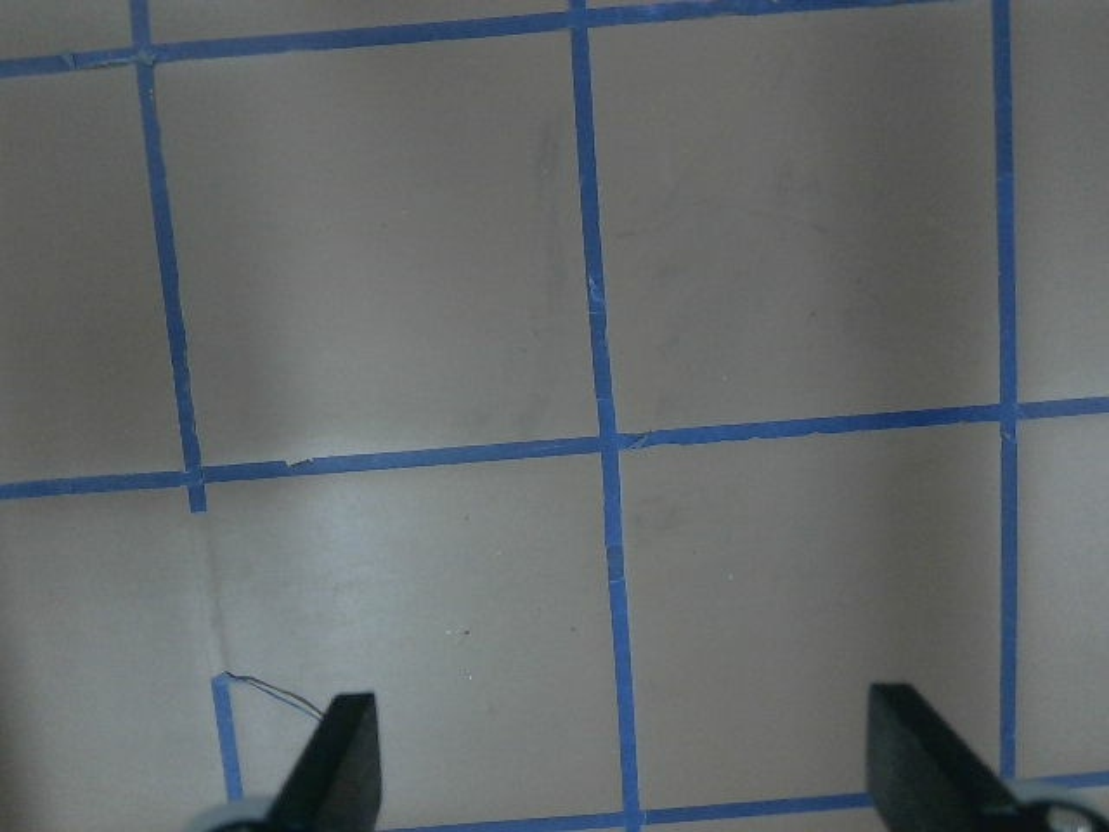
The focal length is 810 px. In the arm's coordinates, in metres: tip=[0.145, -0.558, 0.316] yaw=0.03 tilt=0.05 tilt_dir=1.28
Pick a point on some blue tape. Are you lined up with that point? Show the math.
Blue tape: pixel (220, 685)
Going straight down, the gripper lands at: (574, 486)
Error right in the picture ≈ -0.218 m
Error up in the picture ≈ -0.117 m
Picture right, in the arm's axes = (cos(yaw), sin(yaw)) = (cos(0.03), sin(0.03)) = (1.000, 0.030)
Picture up, in the arm's axes = (-sin(yaw), cos(yaw)) = (-0.030, 1.000)
Move = error right × picture right + error up × picture up = -0.218 × (1.000, 0.030) + (-0.117) × (-0.030, 1.000) = (-0.214, -0.124) m
New position = tip + move = (0.145, -0.558) + (-0.214, -0.124) = (-0.069, -0.682) m
Distance to move = √((-0.214)² + (-0.124)²) = 0.247 m
Lined up (within 0.02 m)? 0.247 ≥ 0.02, so no
